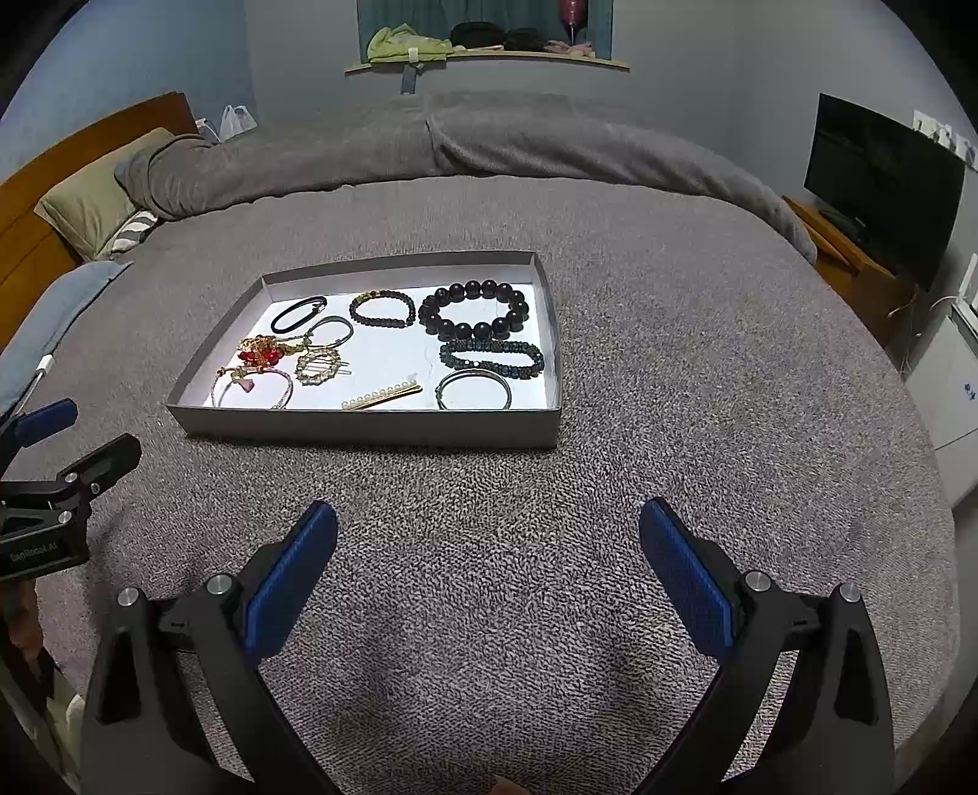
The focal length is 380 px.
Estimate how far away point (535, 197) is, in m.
0.53
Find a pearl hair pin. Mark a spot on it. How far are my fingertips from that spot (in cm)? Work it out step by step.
Where the fingertips would meet: at (486, 504), depth ~ 12.9 cm
Pearl hair pin: at (409, 388), depth ~ 26.2 cm
Ahead = object depth - fingertip depth = 26.2 - 12.9 = 13.3 cm
Right of the fingertips ~ -5.4 cm
Down from the fingertips ~ -4.6 cm
Straight-line distance = sqrt(ahead**2 + right**2 + down**2) = sqrt(13.3**2 + (-5.4)**2 + (-4.6)**2) = 15.1 cm
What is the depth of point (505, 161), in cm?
60.0
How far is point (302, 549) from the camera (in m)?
0.08
